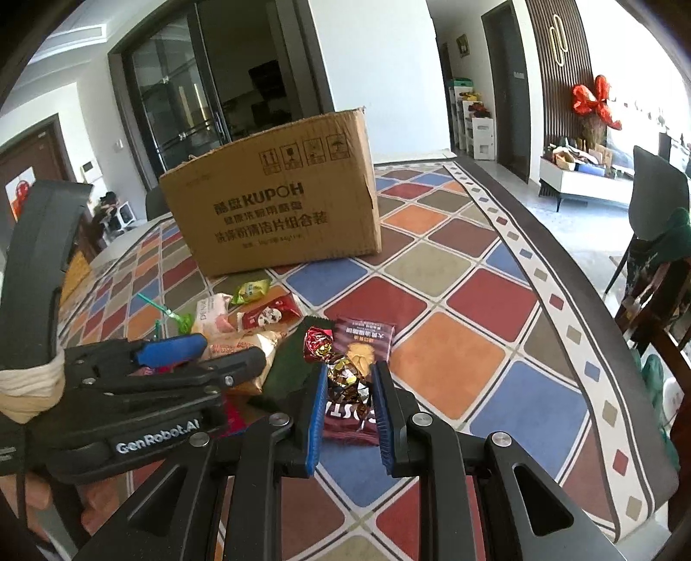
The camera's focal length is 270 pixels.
Query: Compute the norm of the vector from the crinkly foil candy at (346, 376) to the point at (460, 103).
Result: About 407.4 cm.
Query: Work out which of the crinkly foil candy at (346, 376) and the point at (502, 374) is closer to the camera.
Result: That would be the crinkly foil candy at (346, 376).
Query: Tell me the depth offset from the point at (547, 137) to the point at (460, 103).
Result: The gap is 119.4 cm.
